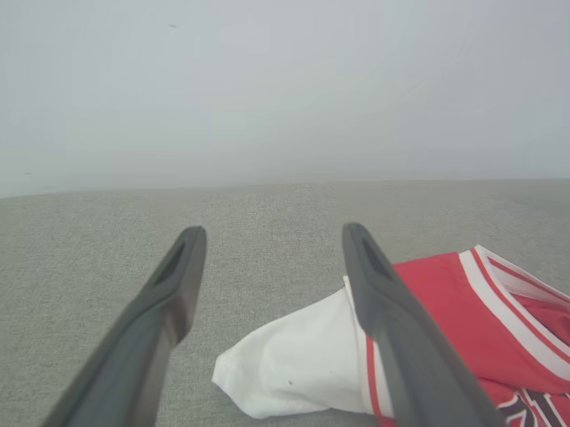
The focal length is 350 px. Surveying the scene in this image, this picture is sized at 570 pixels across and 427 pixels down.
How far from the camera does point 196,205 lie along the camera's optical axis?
1.287 ft

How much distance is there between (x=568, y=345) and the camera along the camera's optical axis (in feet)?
0.684

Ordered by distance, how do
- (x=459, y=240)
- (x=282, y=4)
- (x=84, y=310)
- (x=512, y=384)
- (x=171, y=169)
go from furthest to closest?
(x=171, y=169) > (x=282, y=4) > (x=459, y=240) > (x=84, y=310) > (x=512, y=384)

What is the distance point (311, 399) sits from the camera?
0.201 metres

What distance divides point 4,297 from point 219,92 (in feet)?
1.272

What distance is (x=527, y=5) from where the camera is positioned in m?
0.512

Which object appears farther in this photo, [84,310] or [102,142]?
[102,142]

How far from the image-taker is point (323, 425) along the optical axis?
0.200 metres

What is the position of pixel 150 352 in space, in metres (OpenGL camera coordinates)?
(-0.026, -0.027, -0.067)

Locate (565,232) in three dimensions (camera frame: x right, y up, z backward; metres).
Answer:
(0.305, -0.021, -0.364)

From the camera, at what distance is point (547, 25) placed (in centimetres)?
53.1

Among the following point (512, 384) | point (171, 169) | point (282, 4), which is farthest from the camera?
point (171, 169)

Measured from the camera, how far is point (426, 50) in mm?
533

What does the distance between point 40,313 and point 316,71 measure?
0.467m

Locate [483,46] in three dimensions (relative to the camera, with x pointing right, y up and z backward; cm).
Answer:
(31.8, 27.0, -53.9)

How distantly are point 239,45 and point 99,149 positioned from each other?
11.19 inches

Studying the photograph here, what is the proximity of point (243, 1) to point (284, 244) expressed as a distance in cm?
35.7

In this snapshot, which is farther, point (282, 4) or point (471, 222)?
point (282, 4)

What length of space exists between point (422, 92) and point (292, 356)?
0.517 m

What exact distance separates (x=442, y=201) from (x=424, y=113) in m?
0.244

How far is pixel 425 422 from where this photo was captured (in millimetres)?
57

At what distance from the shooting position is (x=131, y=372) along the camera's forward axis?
6.2 cm

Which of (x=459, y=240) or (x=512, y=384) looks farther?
(x=459, y=240)
